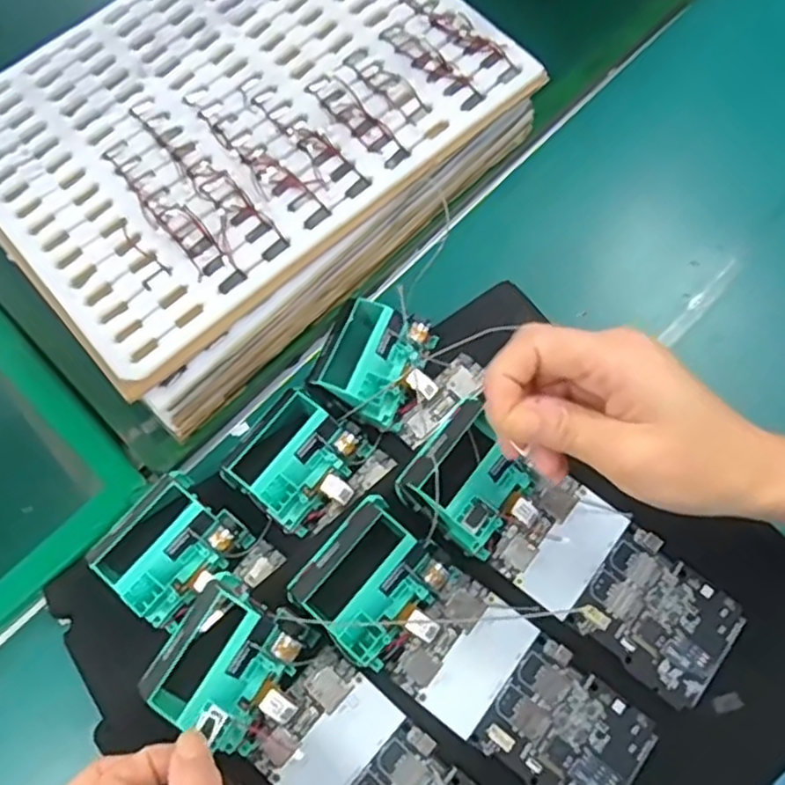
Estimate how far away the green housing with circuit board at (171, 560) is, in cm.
38.9
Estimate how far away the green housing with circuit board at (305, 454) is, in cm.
40.5
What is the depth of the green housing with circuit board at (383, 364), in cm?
42.0
